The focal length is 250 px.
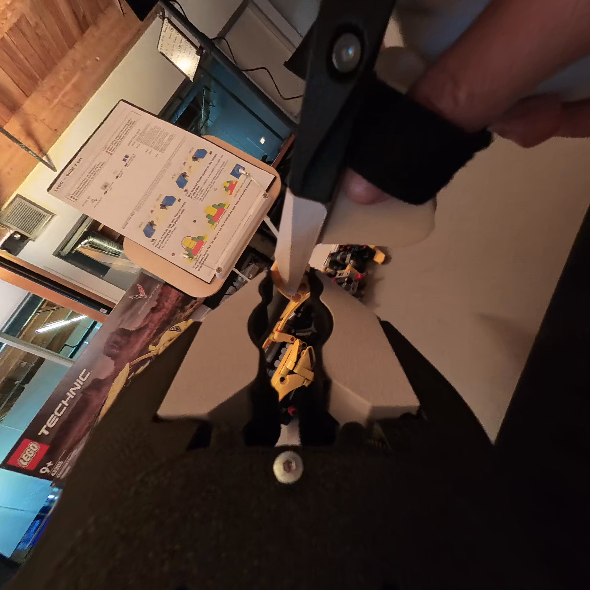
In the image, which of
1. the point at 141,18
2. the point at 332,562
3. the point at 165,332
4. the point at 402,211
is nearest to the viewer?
the point at 332,562

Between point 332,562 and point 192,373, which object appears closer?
point 332,562

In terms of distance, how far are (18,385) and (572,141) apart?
204.57 inches

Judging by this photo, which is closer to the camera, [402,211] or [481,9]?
[481,9]

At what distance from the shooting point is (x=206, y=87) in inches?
158.26

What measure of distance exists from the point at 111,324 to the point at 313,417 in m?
0.463

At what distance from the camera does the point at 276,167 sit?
2.121 m

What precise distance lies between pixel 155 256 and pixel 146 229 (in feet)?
0.209

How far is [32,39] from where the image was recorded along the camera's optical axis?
2.562 m

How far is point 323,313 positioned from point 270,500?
0.229 feet

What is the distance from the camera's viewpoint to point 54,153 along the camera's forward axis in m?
3.030

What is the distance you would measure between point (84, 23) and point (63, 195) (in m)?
4.298

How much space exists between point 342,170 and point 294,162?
0.58 inches

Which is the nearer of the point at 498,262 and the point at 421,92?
the point at 421,92

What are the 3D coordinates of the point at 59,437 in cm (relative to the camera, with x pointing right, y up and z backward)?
(-41.1, -24.8, -43.1)

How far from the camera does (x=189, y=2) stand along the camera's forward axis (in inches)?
137.13

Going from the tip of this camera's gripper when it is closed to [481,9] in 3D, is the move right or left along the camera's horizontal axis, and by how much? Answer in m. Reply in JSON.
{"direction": "right", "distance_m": 0.044}

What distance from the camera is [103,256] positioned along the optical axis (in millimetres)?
3867

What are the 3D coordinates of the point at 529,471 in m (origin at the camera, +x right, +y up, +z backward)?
(0.094, -0.071, -0.099)

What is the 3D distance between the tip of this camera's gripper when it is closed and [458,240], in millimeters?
158

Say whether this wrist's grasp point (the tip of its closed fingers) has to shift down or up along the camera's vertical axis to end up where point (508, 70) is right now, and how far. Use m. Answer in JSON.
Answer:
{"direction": "up", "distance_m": 0.037}

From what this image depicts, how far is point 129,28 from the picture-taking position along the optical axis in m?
3.142

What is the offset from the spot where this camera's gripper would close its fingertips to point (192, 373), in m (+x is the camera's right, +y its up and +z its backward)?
(-0.030, -0.038, 0.079)

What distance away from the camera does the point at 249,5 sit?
3.809 m

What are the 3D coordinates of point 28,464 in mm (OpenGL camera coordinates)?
(-444, -282, -412)

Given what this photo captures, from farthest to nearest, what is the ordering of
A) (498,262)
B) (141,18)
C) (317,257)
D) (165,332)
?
(141,18) > (165,332) > (317,257) > (498,262)

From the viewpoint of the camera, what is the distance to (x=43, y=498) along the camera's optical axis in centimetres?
328.7
